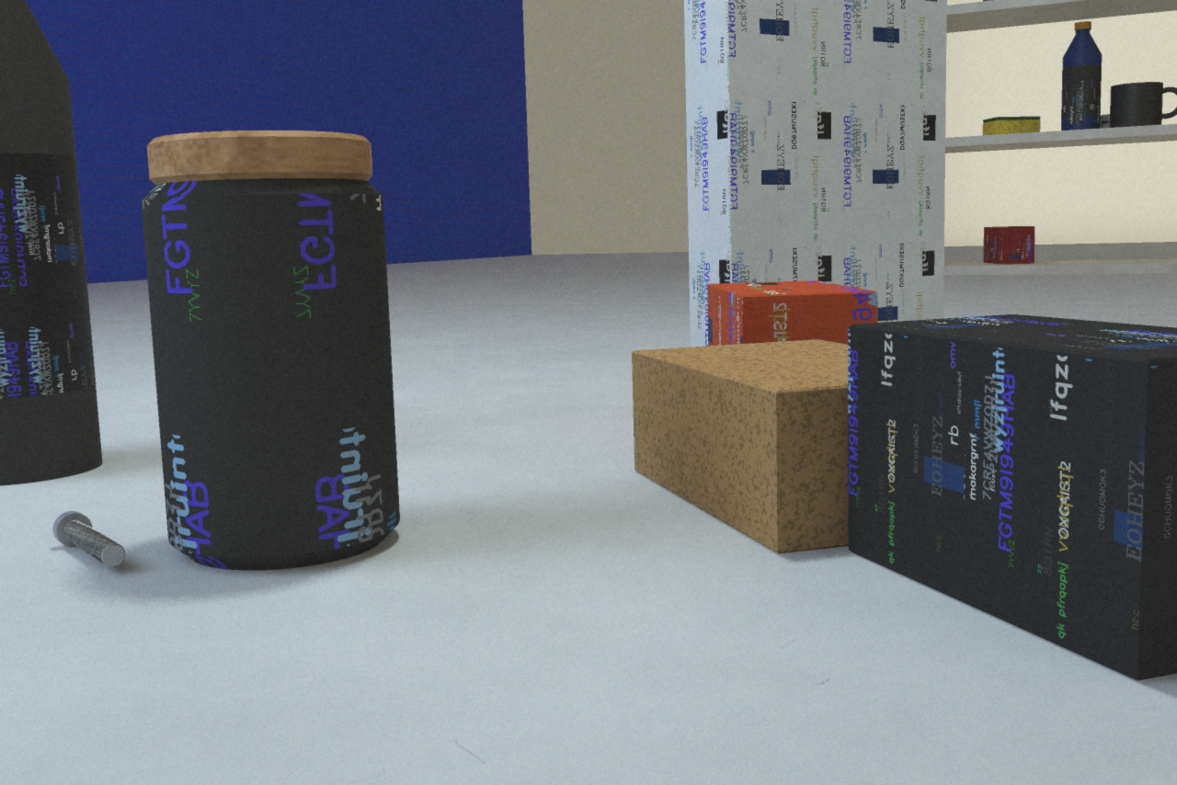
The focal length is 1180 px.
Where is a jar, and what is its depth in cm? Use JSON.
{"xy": [270, 346], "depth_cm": 37.6}
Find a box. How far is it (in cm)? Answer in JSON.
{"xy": [1024, 474], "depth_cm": 30.6}
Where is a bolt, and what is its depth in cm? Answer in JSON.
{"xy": [87, 538], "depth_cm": 40.5}
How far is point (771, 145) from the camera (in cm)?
81.5
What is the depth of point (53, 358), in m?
0.55
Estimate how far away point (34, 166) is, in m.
0.54
